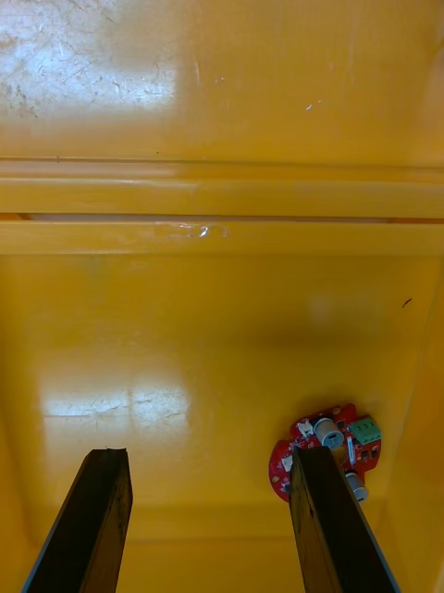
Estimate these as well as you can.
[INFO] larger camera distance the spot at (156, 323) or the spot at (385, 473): spot at (385, 473)
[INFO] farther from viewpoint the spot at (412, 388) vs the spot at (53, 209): spot at (412, 388)
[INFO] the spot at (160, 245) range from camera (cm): 15.8
